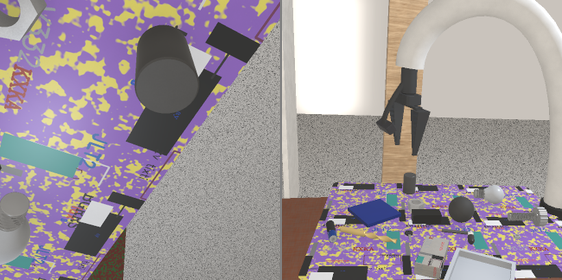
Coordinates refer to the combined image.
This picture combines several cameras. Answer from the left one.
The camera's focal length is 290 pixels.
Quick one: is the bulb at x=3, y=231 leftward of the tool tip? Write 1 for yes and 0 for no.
1
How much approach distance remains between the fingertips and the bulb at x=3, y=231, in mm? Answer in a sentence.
The approach-axis offset between the TCP and the bulb at x=3, y=231 is 99 mm.
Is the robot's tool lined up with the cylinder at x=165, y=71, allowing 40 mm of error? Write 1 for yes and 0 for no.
1
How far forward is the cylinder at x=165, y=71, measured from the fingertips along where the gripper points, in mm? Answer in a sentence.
Only counting the approach direction, the cylinder at x=165, y=71 is forward of the fingertip plane by 82 mm.
